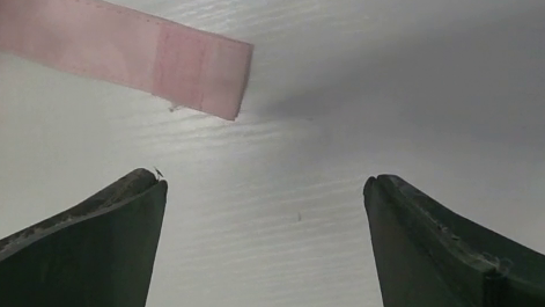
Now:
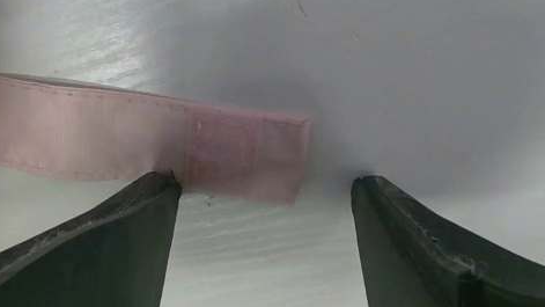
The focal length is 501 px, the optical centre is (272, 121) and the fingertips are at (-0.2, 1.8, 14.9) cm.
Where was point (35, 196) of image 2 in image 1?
[42, 87]
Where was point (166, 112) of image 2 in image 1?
[143, 25]
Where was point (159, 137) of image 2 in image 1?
[136, 44]
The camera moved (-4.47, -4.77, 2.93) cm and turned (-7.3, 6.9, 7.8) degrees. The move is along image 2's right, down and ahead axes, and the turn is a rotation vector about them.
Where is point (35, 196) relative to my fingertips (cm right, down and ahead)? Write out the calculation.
Match in image 1: (42, 87)
Lens distortion: small
With the camera's turn undone = (42, 87) rotated by (7.3, -6.9, -7.8) degrees = (-47, 56)
Disparity in y = 56 - 196 = -140 px
Pixels from centre = 56 - 121 = -65 px
Depth = (focal length × move down - pixels from centre × move ahead) / disparity = (501 × (-4.77) - (-65) × 2.93) / (-140) = (-2389.77 - (-190.45)) / (-140) = -2199.32 / (-140) = 15.7 cm
Right of the camera = (x - centre x) × depth / focal length = (35 - 272) × 15.7 / 501 = -7.4 cm
Down from the camera = (y - centre y) × depth / focal length = (196 - 121) × 15.7 / 501 = 2.4 cm
Offset = (right, down, depth) - fingertips = (-7.4, 2.4, 15.7) - (-0.2, 1.8, 14.9) = (-7.2, 0.6, 0.8) cm
Would the fingertips close on that exact spot? no
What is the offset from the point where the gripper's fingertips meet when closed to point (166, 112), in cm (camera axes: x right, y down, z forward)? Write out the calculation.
Match in image 1: (143, 25)
Lens distortion: small
With the camera's turn undone = (143, 25) rotated by (7.3, -6.9, -7.8) degrees = (54, -24)
Disparity in y = -24 - 112 = -136 px
Pixels from centre = -24 - 121 = -145 px
Depth = (focal length × move down - pixels from centre × move ahead) / disparity = (501 × (-4.77) - (-145) × 2.93) / (-136) = (-2389.77 - (-424.85)) / (-136) = -1964.92 / (-136) = 14.4 cm
Right of the camera = (x - centre x) × depth / focal length = (166 - 272) × 14.4 / 501 = -3.0 cm
Down from the camera = (y - centre y) × depth / focal length = (112 - 121) × 14.4 / 501 = -0.3 cm
Offset = (right, down, depth) - fingertips = (-3.0, -0.3, 14.4) - (-0.2, 1.8, 14.9) = (-2.8, -2.1, -0.5) cm
Would the fingertips close on that exact spot? maybe
